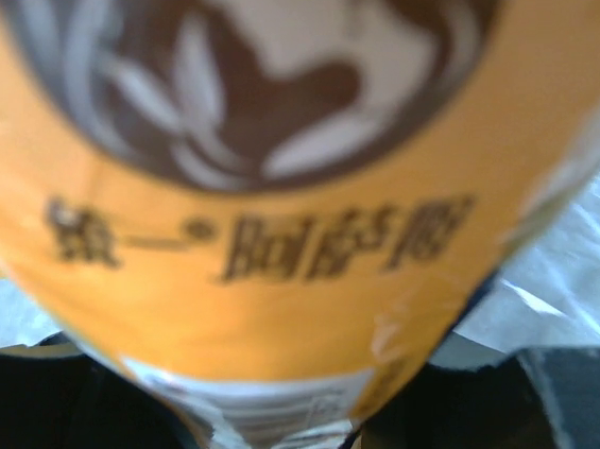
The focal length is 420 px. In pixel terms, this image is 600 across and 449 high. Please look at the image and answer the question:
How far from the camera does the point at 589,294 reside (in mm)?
209

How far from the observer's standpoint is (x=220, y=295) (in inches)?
1.83

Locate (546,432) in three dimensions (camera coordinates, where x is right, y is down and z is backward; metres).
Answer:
(0.021, 0.018, -0.036)

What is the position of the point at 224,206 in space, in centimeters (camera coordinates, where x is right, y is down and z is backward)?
(-0.8, -0.2, -4.2)

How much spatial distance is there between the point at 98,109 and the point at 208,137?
0.010m

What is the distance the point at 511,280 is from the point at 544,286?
0.052 feet

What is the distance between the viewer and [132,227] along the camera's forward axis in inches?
1.65

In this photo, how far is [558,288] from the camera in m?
0.217

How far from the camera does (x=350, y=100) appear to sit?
0.038 metres

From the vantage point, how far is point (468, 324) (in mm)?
236

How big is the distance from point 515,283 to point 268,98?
0.752 ft

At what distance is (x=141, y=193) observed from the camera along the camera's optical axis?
41 mm

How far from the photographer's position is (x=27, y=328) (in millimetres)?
483

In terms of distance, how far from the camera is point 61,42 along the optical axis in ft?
0.114

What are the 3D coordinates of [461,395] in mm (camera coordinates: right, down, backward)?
(19, 20, -50)

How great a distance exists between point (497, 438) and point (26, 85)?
0.058 m

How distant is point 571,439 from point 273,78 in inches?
1.54
